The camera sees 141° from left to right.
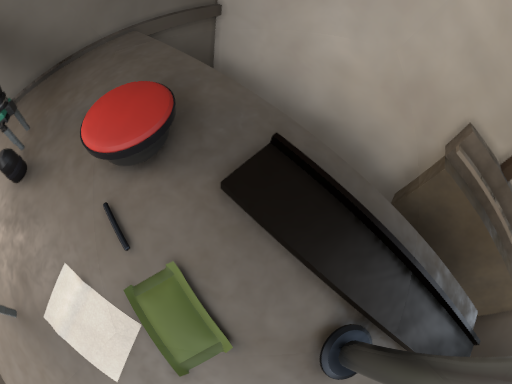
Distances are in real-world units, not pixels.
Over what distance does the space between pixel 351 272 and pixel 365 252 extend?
52mm

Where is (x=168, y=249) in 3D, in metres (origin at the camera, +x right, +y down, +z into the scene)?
(-0.149, 0.098, 0.324)

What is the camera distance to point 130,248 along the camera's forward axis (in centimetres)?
31.1

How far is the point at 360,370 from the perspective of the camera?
0.622ft

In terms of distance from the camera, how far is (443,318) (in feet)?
0.970

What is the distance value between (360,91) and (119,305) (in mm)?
1160

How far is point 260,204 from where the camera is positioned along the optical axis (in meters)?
0.362

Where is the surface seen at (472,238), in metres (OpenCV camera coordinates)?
(1.029, 0.221, 0.582)

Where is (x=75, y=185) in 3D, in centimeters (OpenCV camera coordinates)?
(-39.8, -1.4, 33.7)

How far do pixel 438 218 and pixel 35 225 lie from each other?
4.679 ft

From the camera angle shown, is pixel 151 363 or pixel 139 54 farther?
pixel 139 54

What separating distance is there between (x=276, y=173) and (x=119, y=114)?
32.2cm

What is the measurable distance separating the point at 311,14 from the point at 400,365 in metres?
1.193

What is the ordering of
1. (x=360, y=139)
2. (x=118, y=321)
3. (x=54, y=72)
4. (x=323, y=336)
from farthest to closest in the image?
(x=360, y=139), (x=54, y=72), (x=323, y=336), (x=118, y=321)

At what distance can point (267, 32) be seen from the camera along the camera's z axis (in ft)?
3.067

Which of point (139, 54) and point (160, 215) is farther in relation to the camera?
point (139, 54)

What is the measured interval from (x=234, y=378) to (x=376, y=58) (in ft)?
3.729

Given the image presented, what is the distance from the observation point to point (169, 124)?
0.339 m

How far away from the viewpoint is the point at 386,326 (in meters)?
0.286

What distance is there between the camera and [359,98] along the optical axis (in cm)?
87.1

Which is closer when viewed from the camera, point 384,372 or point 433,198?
point 384,372

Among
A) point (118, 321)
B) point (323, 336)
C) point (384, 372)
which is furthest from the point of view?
point (323, 336)

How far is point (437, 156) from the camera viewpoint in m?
0.724
